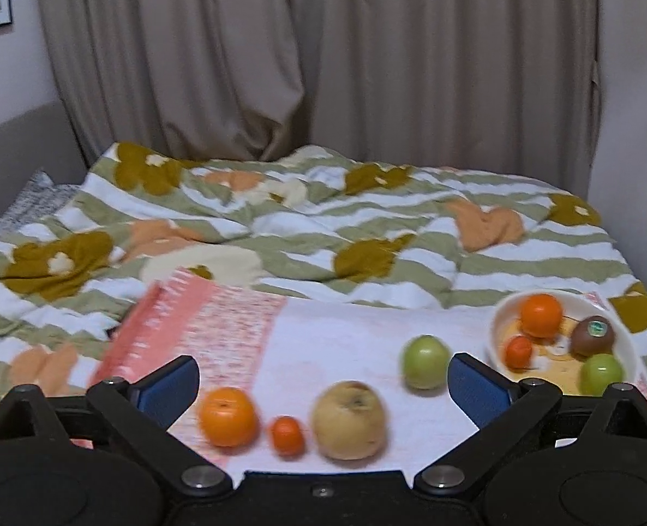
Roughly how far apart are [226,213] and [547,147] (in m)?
1.235

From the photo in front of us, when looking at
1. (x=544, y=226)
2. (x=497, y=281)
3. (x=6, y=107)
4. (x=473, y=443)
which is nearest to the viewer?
(x=473, y=443)

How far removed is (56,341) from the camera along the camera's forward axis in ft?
2.470

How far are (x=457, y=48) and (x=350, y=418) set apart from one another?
135.2cm

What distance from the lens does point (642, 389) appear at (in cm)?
35.0

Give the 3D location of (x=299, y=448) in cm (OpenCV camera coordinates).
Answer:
(-2.2, 16.8, 34.1)

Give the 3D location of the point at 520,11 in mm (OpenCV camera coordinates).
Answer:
(706, -905, 1129)

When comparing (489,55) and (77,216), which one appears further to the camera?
(489,55)

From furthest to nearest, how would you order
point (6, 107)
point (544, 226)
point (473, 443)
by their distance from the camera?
point (6, 107) → point (544, 226) → point (473, 443)

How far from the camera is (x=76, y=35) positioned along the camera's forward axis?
1261mm

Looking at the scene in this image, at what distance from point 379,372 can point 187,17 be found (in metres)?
1.363

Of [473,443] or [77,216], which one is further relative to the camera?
[77,216]

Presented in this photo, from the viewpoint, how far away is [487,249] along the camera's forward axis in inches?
38.02

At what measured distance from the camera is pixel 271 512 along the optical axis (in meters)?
0.054

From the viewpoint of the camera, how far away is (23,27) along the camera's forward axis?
1.120 m

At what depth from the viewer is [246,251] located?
92.7 centimetres

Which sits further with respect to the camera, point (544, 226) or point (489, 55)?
point (489, 55)

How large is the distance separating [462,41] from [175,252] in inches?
46.43

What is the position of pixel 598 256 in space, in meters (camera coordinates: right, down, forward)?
(0.698, -0.019, 0.863)

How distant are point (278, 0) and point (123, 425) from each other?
1412 mm

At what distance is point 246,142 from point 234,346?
46.43 inches

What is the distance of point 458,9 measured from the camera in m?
1.153

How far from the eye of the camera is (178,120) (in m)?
1.421
